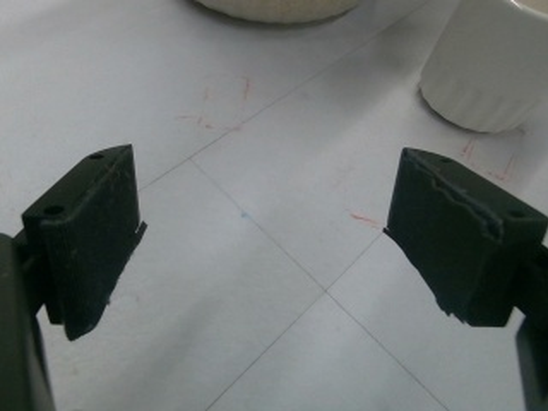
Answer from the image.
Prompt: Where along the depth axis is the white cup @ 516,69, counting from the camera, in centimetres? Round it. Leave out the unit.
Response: 18

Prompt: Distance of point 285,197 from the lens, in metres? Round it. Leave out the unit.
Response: 0.18

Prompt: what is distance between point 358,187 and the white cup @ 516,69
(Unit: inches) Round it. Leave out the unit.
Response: 3

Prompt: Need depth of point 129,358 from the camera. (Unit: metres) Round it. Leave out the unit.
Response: 0.13

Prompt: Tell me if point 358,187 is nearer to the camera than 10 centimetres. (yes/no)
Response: No.

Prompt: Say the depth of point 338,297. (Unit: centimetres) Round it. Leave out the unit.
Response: 16

